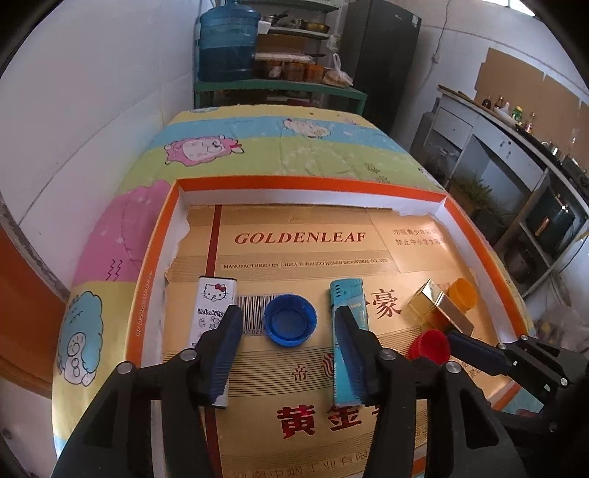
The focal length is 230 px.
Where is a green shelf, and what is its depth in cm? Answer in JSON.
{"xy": [279, 85], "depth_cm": 80.3}
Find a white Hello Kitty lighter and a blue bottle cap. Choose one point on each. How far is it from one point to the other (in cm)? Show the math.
White Hello Kitty lighter: at (211, 312), depth: about 12.2 cm
Blue bottle cap: at (290, 320), depth: about 13.5 cm
Offset across the image: about 4.6 cm
Depth offset = 13.5 - 12.2 = 1.3 cm
Distance = sqrt(offset across the image^2 + depth offset^2) = sqrt(4.6^2 + 1.3^2) = 4.8 cm
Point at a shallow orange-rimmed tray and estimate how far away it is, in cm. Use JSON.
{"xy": [154, 264], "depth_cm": 12.9}
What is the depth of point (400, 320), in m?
0.15
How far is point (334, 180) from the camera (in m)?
0.20
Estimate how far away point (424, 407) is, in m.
0.10
